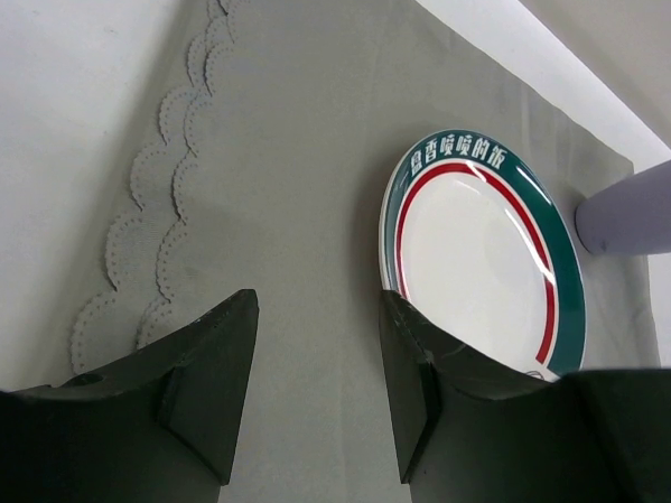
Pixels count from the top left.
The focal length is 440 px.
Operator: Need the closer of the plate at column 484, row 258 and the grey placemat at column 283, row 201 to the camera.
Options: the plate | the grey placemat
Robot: the grey placemat
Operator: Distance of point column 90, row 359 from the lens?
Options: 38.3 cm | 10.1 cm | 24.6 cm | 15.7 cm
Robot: 15.7 cm
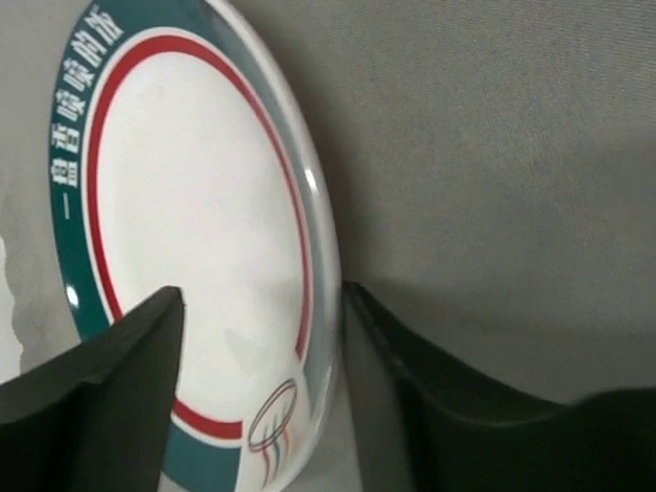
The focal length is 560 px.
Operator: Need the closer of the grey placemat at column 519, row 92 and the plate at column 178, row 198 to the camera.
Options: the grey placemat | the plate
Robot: the grey placemat
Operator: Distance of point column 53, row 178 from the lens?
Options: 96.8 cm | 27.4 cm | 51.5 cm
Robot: 27.4 cm
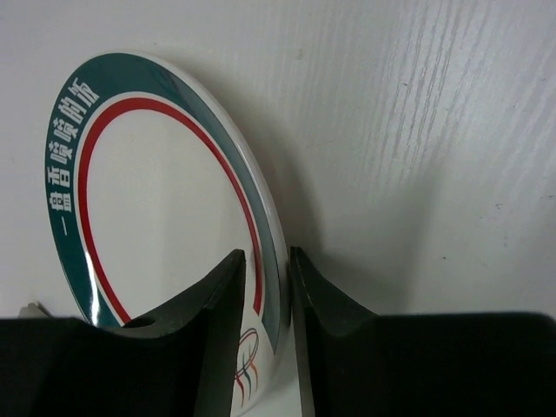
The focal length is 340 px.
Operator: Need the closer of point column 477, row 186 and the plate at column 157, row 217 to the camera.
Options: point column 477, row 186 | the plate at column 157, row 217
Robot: point column 477, row 186
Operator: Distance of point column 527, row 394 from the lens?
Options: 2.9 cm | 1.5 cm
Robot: 2.9 cm
